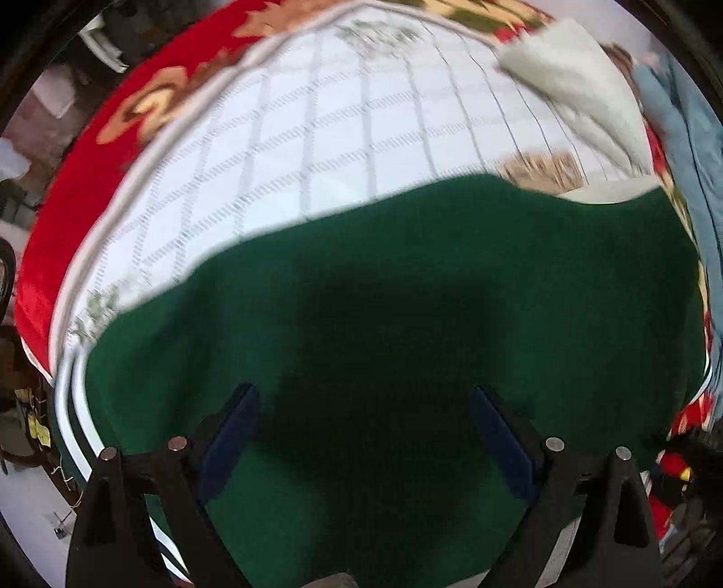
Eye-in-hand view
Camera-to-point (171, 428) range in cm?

13.2

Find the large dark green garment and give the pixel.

(407, 290)

